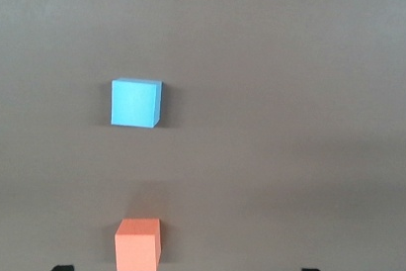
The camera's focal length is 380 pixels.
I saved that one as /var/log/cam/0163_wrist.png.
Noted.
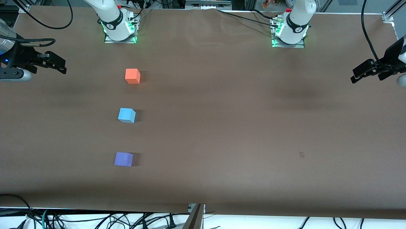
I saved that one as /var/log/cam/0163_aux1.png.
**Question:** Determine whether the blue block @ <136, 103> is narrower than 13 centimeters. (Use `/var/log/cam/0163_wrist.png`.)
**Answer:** Yes.

